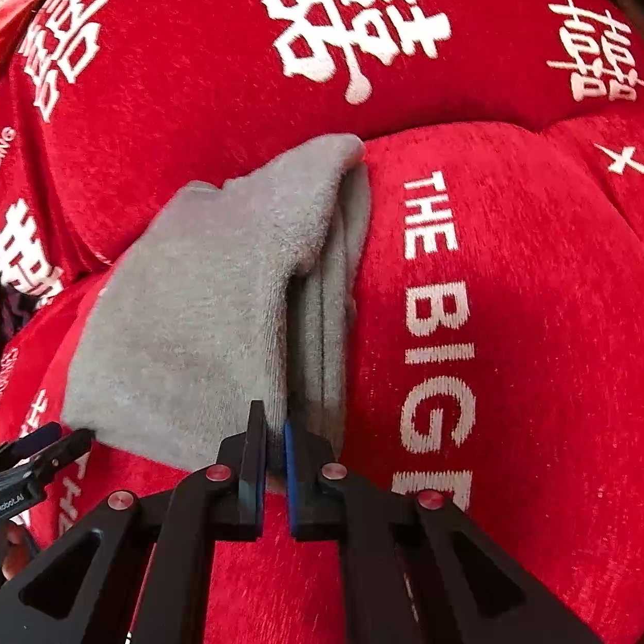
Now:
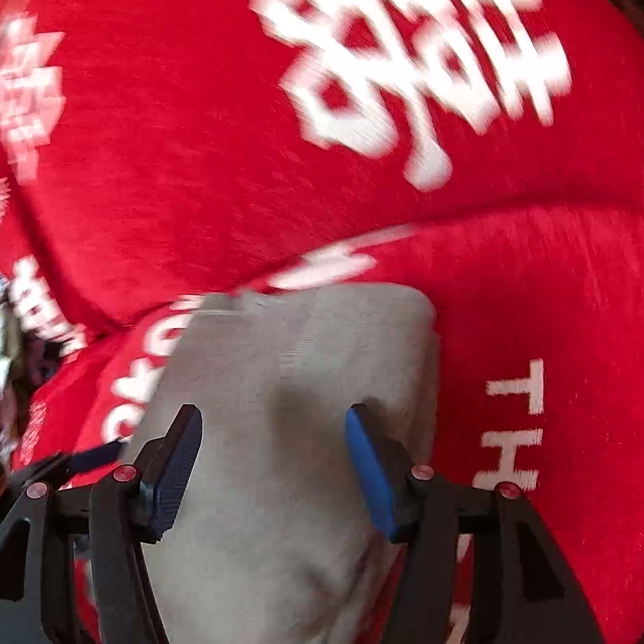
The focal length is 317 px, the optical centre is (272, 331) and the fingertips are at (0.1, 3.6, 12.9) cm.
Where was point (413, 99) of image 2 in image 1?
[346, 47]
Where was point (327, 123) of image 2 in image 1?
[292, 62]
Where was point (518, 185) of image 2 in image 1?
[418, 99]
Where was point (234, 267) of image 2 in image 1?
[218, 171]
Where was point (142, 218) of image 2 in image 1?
[151, 135]
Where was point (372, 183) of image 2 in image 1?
[320, 100]
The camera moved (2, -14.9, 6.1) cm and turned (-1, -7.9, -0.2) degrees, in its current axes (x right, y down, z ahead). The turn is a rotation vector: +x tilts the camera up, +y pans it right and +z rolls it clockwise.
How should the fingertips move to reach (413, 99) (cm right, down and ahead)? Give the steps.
In image 1: (346, 47)
Lens distortion: too large to triangulate
Estimated depth ≈ 13.2 cm
Right of the camera ≈ 8.1 cm
Down from the camera ≈ -13.4 cm
Offset = (right, down, depth) - fingertips = (8.1, -13.4, 13.2) - (0.1, 3.6, 12.9) = (8.0, -17.0, 0.3) cm
Is that point where the fingertips would close? no
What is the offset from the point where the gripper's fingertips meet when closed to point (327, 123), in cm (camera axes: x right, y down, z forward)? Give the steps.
In image 1: (292, 62)
Lens distortion: too large to triangulate
Estimated depth ≈ 16.4 cm
Right of the camera ≈ 3.4 cm
Down from the camera ≈ -13.0 cm
Offset = (right, down, depth) - fingertips = (3.4, -13.0, 16.4) - (0.1, 3.6, 12.9) = (3.3, -16.6, 3.5) cm
Is that point where the fingertips would close? no
